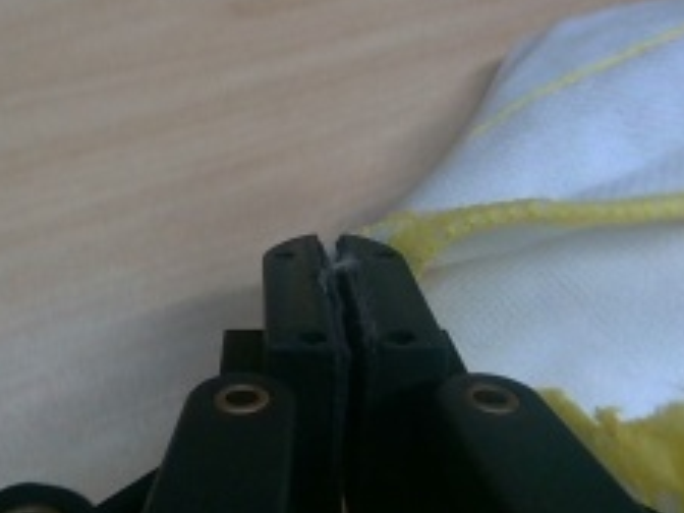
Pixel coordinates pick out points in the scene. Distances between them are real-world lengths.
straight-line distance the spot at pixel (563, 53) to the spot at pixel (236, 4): 8.5 cm.
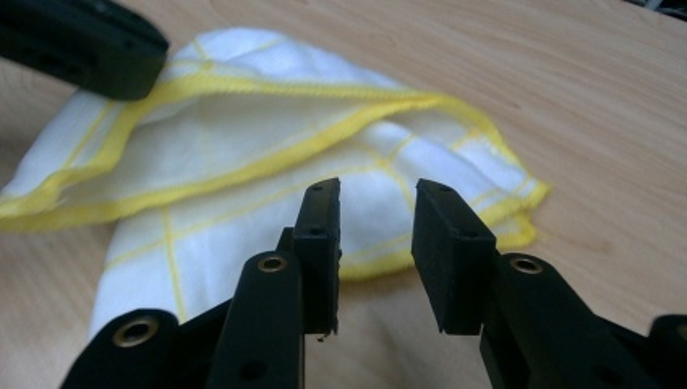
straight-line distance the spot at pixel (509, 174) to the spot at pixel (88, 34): 16.6 cm.
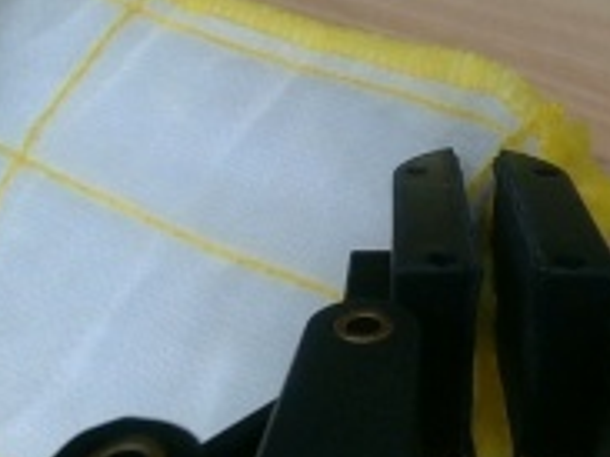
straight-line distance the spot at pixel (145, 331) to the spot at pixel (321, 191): 3.7 cm.
